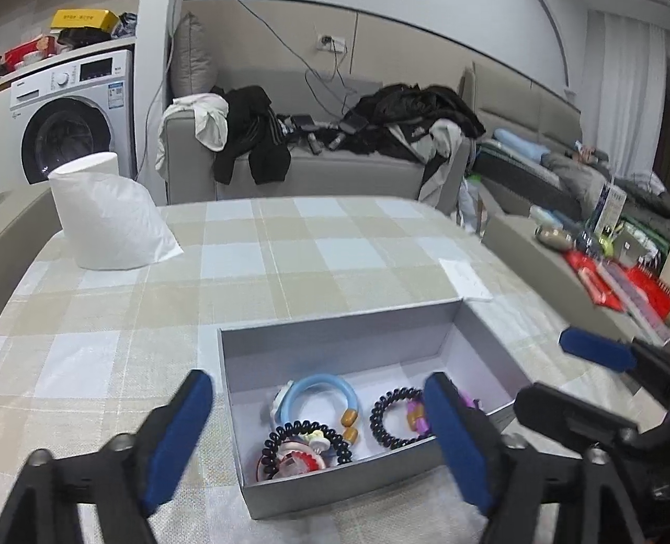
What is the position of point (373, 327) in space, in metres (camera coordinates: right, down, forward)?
(0.026, 0.037, 0.216)

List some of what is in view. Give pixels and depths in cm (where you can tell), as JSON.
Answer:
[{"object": "black beaded bracelet", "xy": [303, 438]}, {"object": "black coil hair tie", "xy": [392, 417]}, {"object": "white card", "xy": [465, 273], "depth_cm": 40.3}, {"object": "light blue bangle", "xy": [316, 393]}, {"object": "grey open box", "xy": [342, 328], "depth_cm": 20.7}]

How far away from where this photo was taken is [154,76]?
37.90 inches

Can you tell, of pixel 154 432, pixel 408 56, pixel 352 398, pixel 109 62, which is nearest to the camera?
pixel 154 432

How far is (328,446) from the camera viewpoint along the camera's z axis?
6.63 inches

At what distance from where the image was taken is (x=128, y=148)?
3.469ft

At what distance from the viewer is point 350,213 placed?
1.682ft

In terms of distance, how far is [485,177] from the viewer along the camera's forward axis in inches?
76.49

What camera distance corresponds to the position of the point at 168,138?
0.95 meters

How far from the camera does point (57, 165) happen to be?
93.9 centimetres

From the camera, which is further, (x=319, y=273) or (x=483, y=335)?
(x=319, y=273)

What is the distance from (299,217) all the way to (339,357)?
29.7 centimetres

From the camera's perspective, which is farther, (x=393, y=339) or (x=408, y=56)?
(x=408, y=56)

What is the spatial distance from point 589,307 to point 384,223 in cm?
33.0

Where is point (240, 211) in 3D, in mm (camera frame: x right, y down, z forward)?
(-141, -93, 469)

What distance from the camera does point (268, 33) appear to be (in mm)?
1388

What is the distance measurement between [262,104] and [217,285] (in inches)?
47.49

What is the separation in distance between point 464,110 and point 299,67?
0.91 metres
